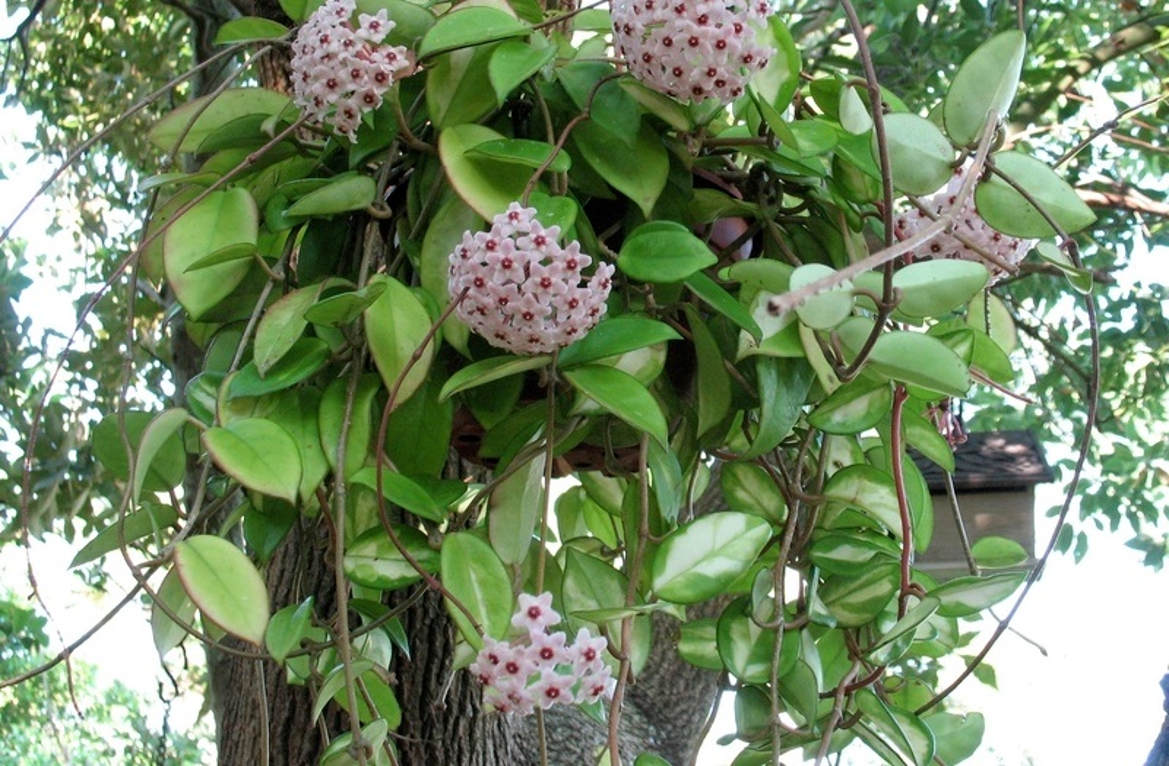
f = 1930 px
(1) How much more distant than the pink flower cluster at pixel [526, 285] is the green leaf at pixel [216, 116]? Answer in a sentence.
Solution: Along the optical axis, the green leaf at pixel [216, 116] is offset behind the pink flower cluster at pixel [526, 285] by 24.1 centimeters.
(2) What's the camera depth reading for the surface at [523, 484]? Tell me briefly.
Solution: The depth of the surface at [523, 484] is 99.7 centimeters.
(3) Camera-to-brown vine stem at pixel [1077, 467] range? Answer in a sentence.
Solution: The brown vine stem at pixel [1077, 467] lies at roughly 94.1 centimeters from the camera.
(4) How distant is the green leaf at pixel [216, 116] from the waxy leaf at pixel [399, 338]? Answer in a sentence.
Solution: In the real scene, the waxy leaf at pixel [399, 338] and the green leaf at pixel [216, 116] are separated by 24.5 centimeters, point to point.
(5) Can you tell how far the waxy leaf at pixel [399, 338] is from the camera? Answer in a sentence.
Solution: The depth of the waxy leaf at pixel [399, 338] is 96.1 centimeters.
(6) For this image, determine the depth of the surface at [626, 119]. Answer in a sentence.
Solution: The surface at [626, 119] appears at a camera distance of 99.5 centimeters.
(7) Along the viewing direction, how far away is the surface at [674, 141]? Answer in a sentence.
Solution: Measured from the camera, the surface at [674, 141] is 104.6 centimeters away.
